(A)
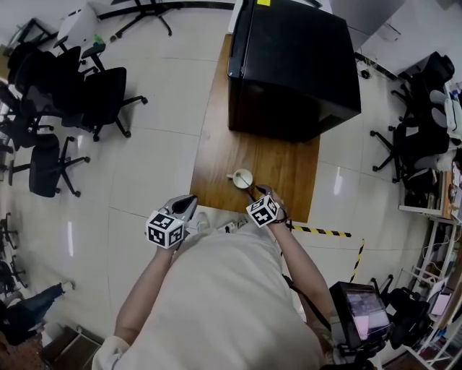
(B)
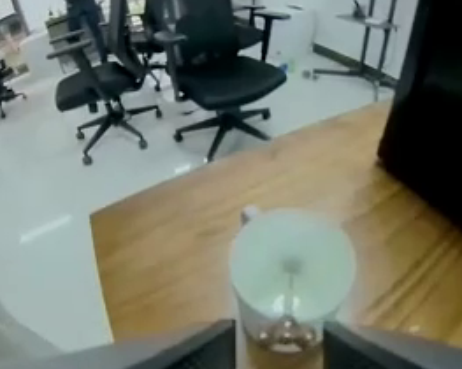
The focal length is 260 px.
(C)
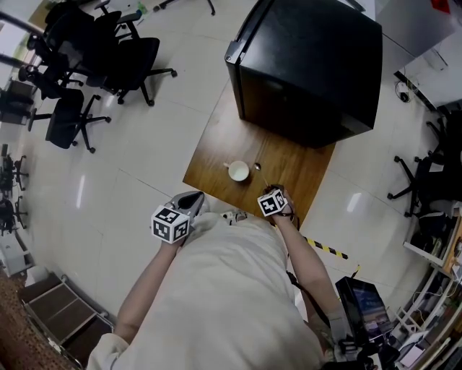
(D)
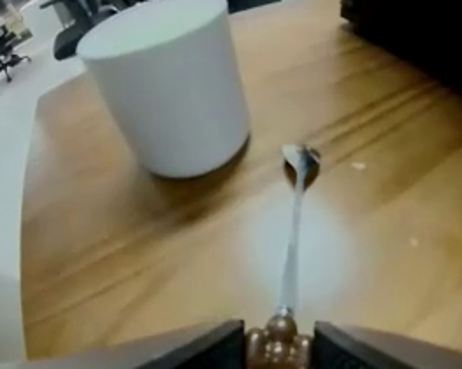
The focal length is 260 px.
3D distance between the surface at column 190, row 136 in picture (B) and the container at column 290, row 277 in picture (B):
170 centimeters
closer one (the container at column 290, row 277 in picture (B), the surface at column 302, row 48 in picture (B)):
the container at column 290, row 277 in picture (B)
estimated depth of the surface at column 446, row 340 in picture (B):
17 centimeters
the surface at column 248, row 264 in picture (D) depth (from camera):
14 centimeters
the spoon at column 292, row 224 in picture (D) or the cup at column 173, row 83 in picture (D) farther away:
the spoon
